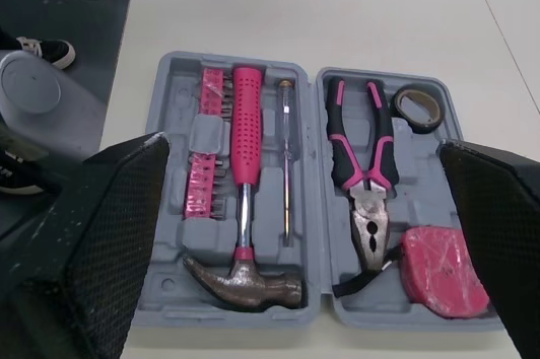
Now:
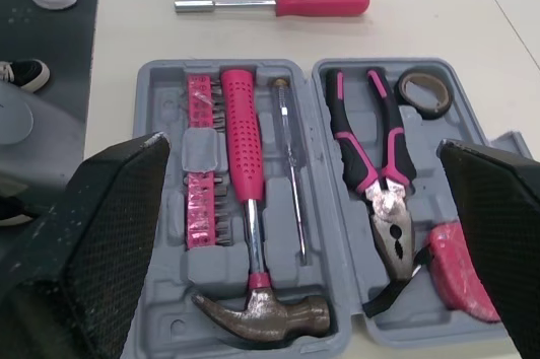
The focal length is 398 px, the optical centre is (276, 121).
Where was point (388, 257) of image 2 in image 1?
[362, 249]
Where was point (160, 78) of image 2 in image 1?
[179, 68]
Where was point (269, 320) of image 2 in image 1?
[248, 288]
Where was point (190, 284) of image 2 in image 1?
[183, 248]
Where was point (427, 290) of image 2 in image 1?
[395, 283]
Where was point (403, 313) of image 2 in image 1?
[370, 301]
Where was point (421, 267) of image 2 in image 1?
[392, 262]
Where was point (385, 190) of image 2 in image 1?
[368, 190]
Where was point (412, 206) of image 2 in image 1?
[391, 208]
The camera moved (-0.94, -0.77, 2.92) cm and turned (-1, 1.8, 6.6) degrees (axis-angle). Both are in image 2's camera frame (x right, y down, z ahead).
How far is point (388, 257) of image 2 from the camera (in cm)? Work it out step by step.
Match in image 1: (362, 249)
Lens distortion: small
Corrected for the turn = (362, 249) rotated by (1, -1.8, -6.6) degrees = (362, 231)
Parallax in x = 362 - 388 = -26 px
Pixels from centre = 362 - 276 = 86 px
Depth = (focal length * move right - pixels from centre * move ahead) / parallax = (398 * (-0.94) - 86 * 2.92) / (-26) = (-374.12 - 251.12) / (-26) = -625.24 / (-26) = 24.0 cm
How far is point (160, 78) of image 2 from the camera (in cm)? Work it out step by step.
Match in image 1: (179, 68)
Lens distortion: small
Corrected for the turn = (179, 68) rotated by (1, -1.8, -6.6) degrees = (160, 73)
Parallax in y = 73 - 78 = -5 px, too small to triangulate
Depth ≈ 29.6 cm
